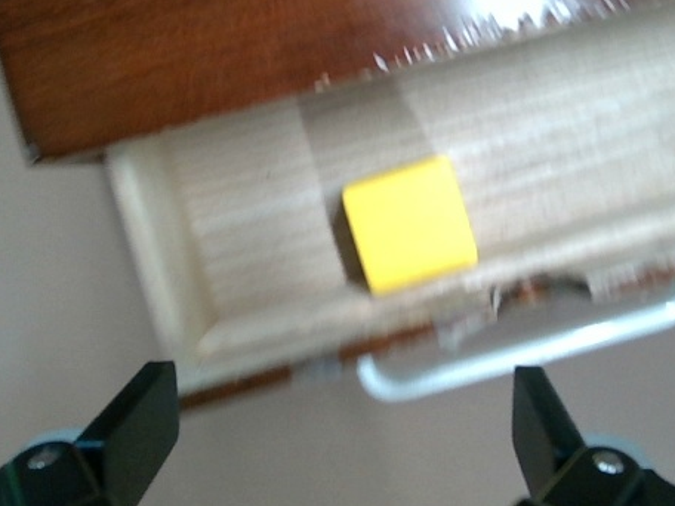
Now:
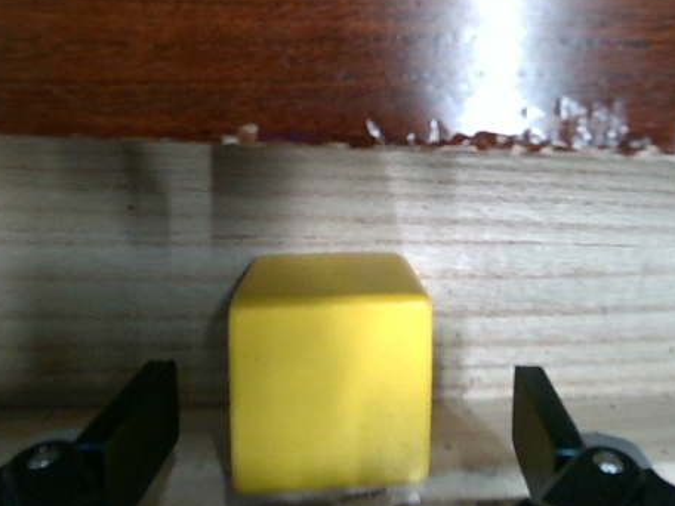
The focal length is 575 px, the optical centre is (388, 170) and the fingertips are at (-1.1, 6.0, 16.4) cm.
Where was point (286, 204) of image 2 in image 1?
[357, 147]
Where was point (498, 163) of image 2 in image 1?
[478, 78]
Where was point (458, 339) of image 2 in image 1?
[487, 200]
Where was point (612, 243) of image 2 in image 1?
[569, 110]
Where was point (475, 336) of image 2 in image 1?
[498, 194]
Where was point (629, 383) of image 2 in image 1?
[613, 200]
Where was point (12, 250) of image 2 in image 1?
[210, 219]
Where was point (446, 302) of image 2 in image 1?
[473, 178]
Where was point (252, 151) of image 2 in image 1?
[327, 120]
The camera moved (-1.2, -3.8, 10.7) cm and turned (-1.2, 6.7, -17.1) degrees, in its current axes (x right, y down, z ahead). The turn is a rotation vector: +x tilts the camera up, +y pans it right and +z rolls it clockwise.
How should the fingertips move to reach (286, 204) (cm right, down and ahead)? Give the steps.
Same point in image 1: (357, 147)
Lens distortion: small
Without the rotation = (357, 147) rotated by (1.2, -6.7, 17.1) degrees = (300, 116)
Shift in y = 116 − 204 = -88 px
Pixels from centre = 116 − 170 = -54 px
Depth = (focal length × move down − pixels from centre × move ahead) ÷ shift = (575 × (-3.8) − (-54) × 10.7) ÷ (-88) = (-2185 − (-577.8)) ÷ (-88) = -1607.2 ÷ (-88) = 18.3 cm
Right of the camera = (x − centre x) × depth ÷ focal length = (286 − 388) × 18.3 ÷ 575 = -3.2 cm
Down from the camera = (y − centre y) × depth ÷ focal length = (204 − 170) × 18.3 ÷ 575 = 1.1 cm
Offset = (right, down, depth) − fingertips = (-3.2, 1.1, 18.3) − (-1.1, 6.0, 16.4) = (-2.1, -4.9, 1.9) cm
If I closed now, would that point be between the fingertips? no
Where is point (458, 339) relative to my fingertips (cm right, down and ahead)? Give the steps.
Same point in image 1: (487, 200)
Lens distortion: small
Without the rotation = (487, 200) rotated by (1.2, -6.7, 17.1) degrees = (409, 205)
Shift in y = 205 − 339 = -134 px
Pixels from centre = 205 − 170 = 35 px
Depth = (focal length × move down − pixels from centre × move ahead) ÷ shift = (575 × (-3.8) − 35 × 10.7) ÷ (-134) = (-2185 − 374.5) ÷ (-134) = -2559.5 ÷ (-134) = 19.1 cm
Right of the camera = (x − centre x) × depth ÷ focal length = (458 − 388) × 19.1 ÷ 575 = 2.3 cm
Down from the camera = (y − centre y) × depth ÷ focal length = (339 − 170) × 19.1 ÷ 575 = 5.6 cm
Offset = (right, down, depth) − fingertips = (2.3, 5.6, 19.1) − (-1.1, 6.0, 16.4) = (3.4, -0.4, 2.7) cm
If I closed now, would that point be between the fingertips? no
